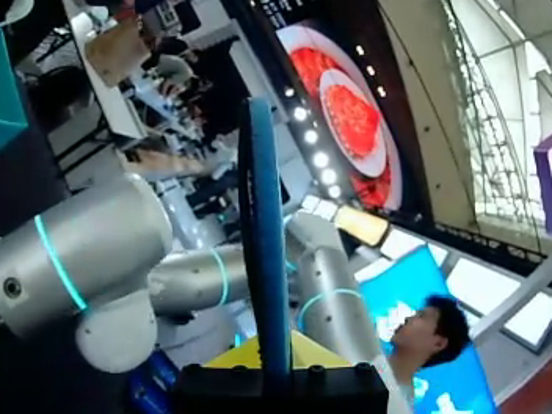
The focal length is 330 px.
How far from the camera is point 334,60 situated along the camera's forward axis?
657.8 centimetres

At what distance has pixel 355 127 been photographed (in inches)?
261.05

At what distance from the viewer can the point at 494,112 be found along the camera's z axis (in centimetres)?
509.6

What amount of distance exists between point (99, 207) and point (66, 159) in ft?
7.95

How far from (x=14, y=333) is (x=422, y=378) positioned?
1479mm

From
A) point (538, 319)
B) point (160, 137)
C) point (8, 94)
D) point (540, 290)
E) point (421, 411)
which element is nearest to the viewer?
point (8, 94)

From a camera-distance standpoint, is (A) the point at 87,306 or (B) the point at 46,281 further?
(A) the point at 87,306

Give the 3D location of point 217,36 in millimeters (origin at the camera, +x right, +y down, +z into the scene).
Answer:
(-1260, -3598, 6307)

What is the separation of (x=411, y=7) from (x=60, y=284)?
6847mm

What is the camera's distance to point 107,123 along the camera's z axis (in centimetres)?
172.5

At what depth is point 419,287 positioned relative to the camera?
4.173 ft

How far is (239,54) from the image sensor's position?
6.44 m

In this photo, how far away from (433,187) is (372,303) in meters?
5.72

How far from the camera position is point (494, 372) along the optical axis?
194.9 centimetres

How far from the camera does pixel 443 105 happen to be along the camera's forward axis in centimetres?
570.7

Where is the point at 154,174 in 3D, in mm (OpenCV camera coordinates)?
(-1173, -308, 3047)

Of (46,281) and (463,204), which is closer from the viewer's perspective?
(46,281)

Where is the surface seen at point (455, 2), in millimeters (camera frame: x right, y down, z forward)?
(3396, -3901, 4750)

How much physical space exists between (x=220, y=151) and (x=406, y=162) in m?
3.98

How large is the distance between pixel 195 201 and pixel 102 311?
4.31 m

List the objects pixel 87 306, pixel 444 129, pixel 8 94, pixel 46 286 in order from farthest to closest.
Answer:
pixel 444 129
pixel 8 94
pixel 87 306
pixel 46 286

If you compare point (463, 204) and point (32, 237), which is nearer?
point (32, 237)

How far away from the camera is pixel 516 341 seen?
80.84 inches
